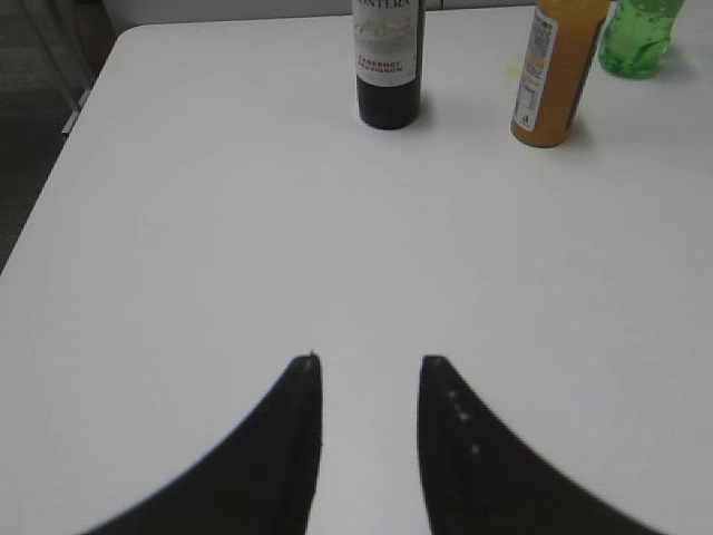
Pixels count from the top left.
Q: Work out how far the gripper fingertips are from the dark wine bottle at (387, 25). Answer in cm. Tell me briefly.
A: About 37.9 cm from the dark wine bottle at (387, 25).
Q: To get my fingers lined up with the juice bottle at (565, 25), which way and how far do I move sideways (cm)? Tell me briefly.
A: Roughly 14.8 cm right for the juice bottle at (565, 25).
Q: Along the gripper's pointing direction, would the juice bottle at (565, 25) lie beyond a 80 cm advance? Yes or no?
A: No.
Q: Does pointing the jaws straight at the juice bottle at (565, 25) require an upward or a downward shift in the gripper camera image? Tell me briefly.
A: Up, in its own frame.
